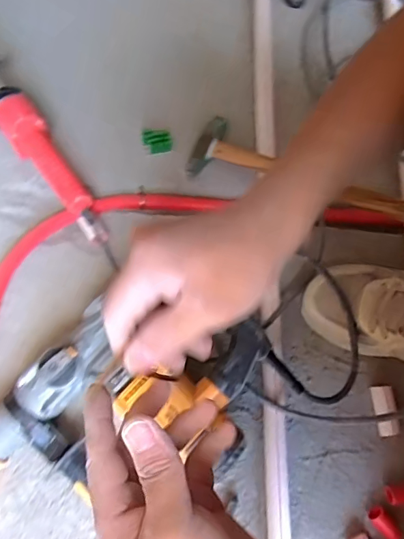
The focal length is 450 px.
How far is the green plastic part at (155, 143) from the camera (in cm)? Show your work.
Edge pixels: (141, 141), (172, 141)
True size ≈ 4.4 cm
Size in the image = 172 − 141 = 31 px
Depth = focal length × true size ÷ size in the image = 450 × 4.4 ÷ 31 = 63.9 cm
